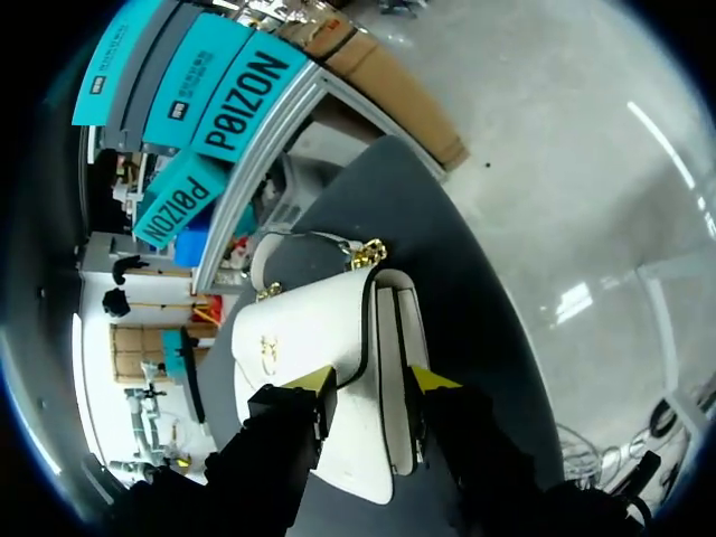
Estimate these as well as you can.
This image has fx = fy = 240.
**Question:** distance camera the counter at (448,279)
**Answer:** 13.8cm

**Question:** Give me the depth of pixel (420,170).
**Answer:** 15.6cm

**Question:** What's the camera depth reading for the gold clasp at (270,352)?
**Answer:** 15.6cm

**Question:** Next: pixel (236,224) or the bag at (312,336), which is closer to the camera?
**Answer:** the bag at (312,336)

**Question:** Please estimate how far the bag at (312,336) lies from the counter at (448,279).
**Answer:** 8.6cm

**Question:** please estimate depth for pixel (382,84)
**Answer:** 45.6cm

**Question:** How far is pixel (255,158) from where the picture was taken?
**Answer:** 50.3cm

